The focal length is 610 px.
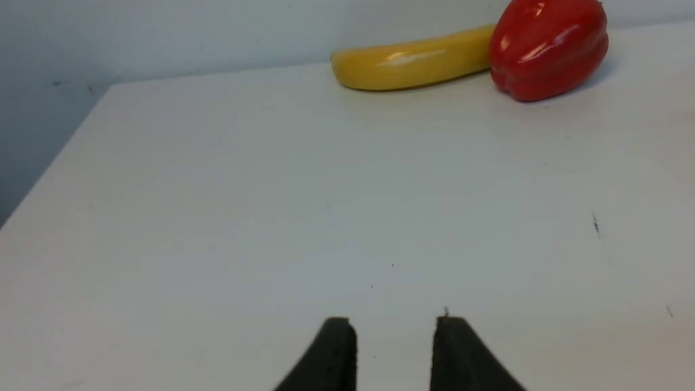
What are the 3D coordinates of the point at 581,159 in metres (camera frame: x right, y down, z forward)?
(0.154, -0.023, 0.396)

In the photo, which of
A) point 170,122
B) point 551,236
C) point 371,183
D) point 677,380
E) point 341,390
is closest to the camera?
point 341,390

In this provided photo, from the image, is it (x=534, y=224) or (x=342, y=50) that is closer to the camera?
(x=534, y=224)

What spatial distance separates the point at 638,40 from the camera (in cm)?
51.0

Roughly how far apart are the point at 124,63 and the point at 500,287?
0.439 metres

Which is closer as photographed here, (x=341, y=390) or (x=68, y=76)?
(x=341, y=390)

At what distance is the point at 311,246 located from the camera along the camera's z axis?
37.1cm

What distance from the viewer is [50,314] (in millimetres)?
359

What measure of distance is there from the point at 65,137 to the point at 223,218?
0.339 meters

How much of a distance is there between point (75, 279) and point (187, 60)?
27.7 centimetres

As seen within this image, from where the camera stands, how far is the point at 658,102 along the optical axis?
0.434m

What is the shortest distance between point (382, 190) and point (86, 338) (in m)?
0.194

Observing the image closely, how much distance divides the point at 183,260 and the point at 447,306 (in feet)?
0.543

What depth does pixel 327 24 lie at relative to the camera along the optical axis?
55.8 cm

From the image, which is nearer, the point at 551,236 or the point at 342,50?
the point at 551,236

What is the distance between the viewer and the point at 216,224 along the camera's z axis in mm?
402

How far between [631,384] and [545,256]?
86 mm

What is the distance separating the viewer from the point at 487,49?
49.3 centimetres

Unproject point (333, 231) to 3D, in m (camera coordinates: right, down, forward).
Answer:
(-0.008, 0.022, 0.378)

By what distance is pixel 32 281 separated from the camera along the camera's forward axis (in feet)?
1.261

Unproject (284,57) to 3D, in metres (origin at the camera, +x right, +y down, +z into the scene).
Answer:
(-0.059, -0.130, 0.582)

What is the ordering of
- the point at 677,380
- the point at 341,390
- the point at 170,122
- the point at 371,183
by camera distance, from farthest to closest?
1. the point at 170,122
2. the point at 371,183
3. the point at 677,380
4. the point at 341,390

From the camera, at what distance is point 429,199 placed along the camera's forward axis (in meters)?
0.388
